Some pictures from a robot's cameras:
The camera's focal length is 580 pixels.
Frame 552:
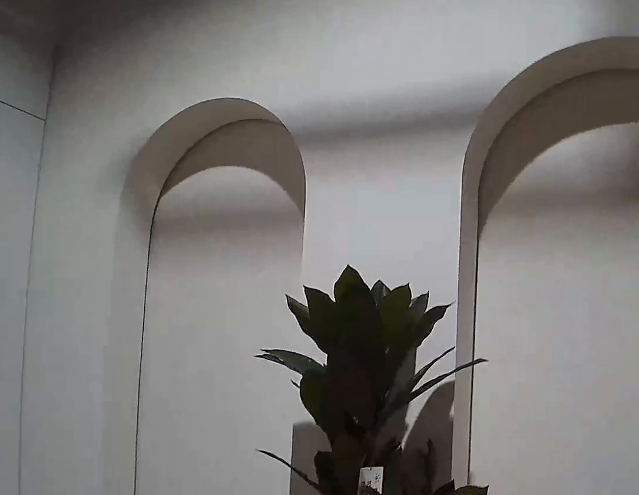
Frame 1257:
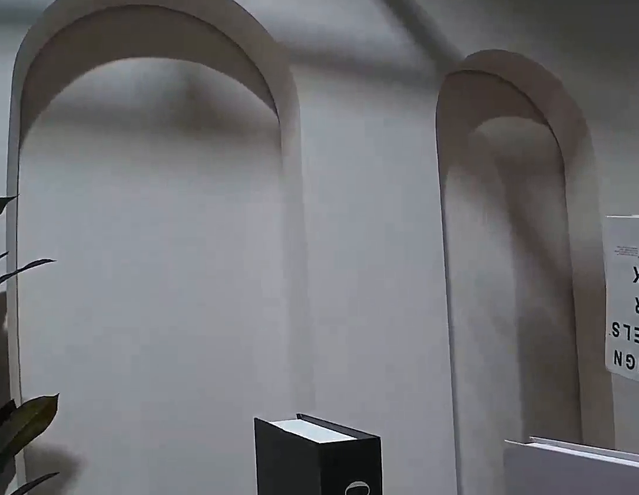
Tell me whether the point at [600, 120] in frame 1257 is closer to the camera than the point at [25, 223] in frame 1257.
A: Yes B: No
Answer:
B
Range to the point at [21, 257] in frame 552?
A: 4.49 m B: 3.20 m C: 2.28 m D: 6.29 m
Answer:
C
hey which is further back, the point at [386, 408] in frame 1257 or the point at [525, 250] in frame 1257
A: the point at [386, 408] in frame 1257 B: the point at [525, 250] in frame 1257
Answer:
B
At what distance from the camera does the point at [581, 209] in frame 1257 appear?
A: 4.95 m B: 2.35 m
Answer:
B
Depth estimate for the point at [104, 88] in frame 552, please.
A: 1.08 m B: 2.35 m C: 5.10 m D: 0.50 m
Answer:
B
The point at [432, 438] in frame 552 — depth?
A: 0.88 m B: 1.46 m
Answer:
B
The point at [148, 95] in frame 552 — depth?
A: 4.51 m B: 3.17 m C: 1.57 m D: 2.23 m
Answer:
D
